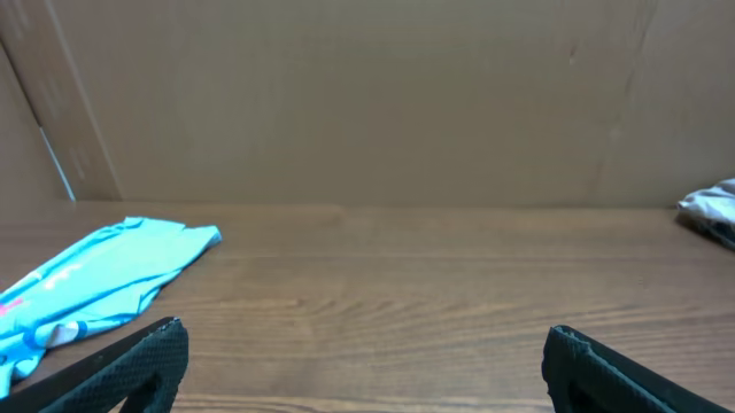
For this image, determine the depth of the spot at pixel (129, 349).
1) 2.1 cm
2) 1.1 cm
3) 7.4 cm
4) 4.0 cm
3
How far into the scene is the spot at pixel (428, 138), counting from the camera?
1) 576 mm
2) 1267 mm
1
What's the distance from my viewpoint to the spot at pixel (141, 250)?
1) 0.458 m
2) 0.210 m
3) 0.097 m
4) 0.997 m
1
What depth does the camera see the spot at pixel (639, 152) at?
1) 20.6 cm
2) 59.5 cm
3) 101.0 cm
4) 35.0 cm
2
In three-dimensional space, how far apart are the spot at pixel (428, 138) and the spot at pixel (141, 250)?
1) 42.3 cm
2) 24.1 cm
1
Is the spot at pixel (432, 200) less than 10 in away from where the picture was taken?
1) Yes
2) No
2
